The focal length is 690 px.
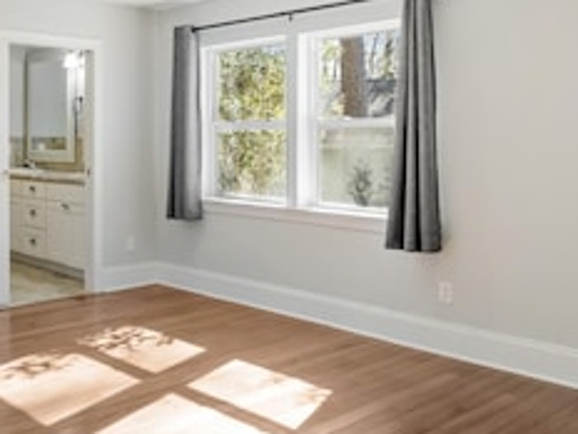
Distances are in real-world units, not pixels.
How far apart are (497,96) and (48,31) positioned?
10.6ft

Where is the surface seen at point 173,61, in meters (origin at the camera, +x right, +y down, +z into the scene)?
(-1.02, -1.36, 5.86)

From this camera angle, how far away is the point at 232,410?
139 inches

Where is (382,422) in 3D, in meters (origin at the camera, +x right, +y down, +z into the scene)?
(0.37, 0.92, 3.55)

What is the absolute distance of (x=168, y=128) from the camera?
6066 mm

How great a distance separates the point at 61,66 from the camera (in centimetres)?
681

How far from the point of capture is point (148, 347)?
4.39 m

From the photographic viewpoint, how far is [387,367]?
14.3ft

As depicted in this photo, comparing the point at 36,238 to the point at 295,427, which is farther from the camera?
the point at 36,238

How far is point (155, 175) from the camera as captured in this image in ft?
20.3

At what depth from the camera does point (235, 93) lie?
19.0 feet

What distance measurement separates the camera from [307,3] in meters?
5.08

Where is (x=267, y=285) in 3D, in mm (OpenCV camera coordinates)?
(-216, 506, 5556)

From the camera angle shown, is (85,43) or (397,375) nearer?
(397,375)

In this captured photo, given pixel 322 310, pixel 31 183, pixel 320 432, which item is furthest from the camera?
pixel 31 183

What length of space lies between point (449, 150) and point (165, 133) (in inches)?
101

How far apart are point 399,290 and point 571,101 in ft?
5.04

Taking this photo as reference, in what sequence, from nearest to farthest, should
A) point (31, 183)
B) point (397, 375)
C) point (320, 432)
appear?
point (320, 432)
point (397, 375)
point (31, 183)

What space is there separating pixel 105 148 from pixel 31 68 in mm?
2121

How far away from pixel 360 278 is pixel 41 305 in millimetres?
2388

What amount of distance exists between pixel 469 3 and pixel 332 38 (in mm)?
1069

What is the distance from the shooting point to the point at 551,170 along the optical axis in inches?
168

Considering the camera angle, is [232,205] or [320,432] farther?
[232,205]
